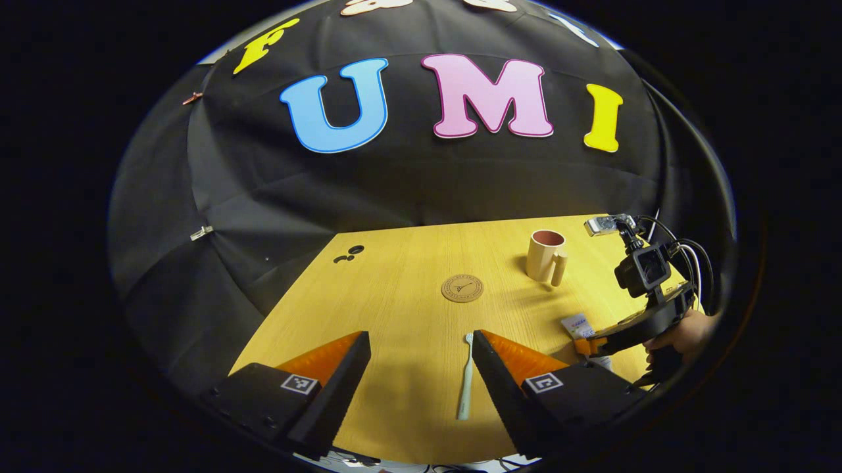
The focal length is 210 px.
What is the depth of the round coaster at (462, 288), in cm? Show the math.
Actual size ≈ 8.7 cm
Edge pixels: (441, 288), (483, 288)
Size in the image = 483 - 441 = 42 px
Depth = focal length · actual size / size in the image = 210 · 8.7 / 42 = 43.5 cm
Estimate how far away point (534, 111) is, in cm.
42.7
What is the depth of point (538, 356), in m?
0.093
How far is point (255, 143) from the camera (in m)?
0.456
